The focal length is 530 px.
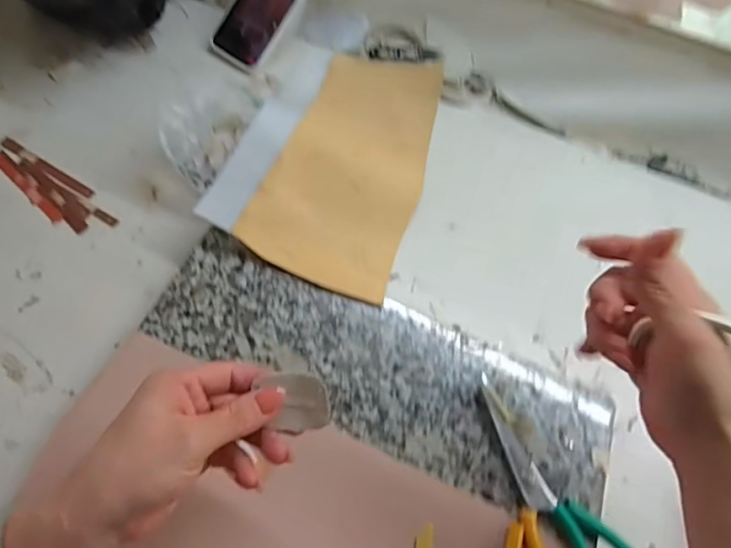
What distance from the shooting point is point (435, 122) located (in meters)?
0.615

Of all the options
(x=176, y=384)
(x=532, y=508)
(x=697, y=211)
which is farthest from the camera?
(x=697, y=211)

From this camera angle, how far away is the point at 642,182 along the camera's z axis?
0.632 m

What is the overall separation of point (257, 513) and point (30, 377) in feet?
0.715

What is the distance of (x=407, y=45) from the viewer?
0.703 metres

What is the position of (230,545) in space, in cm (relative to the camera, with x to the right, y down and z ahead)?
(-9.7, 18.7, 38.7)

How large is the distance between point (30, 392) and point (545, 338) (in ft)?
1.468

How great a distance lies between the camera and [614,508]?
0.462 m

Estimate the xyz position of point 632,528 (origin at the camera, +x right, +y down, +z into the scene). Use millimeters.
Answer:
(199, 189, 451)

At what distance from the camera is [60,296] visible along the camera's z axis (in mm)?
464

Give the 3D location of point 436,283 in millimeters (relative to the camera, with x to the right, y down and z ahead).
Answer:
(66, 6, 528)

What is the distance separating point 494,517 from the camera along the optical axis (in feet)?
1.356

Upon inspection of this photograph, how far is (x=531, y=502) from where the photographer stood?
415 mm

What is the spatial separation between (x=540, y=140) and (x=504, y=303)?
22.8 centimetres

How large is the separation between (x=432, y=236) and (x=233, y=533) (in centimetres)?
31.8

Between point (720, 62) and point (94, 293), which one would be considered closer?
point (94, 293)

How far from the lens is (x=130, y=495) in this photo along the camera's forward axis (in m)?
0.275

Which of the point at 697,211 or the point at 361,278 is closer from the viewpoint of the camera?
the point at 361,278

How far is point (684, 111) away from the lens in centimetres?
65.7

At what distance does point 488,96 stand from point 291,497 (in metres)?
0.529

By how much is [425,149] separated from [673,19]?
0.339 m

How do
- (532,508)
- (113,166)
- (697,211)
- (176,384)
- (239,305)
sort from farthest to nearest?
(697,211) → (113,166) → (239,305) → (532,508) → (176,384)

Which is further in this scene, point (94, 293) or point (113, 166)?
point (113, 166)
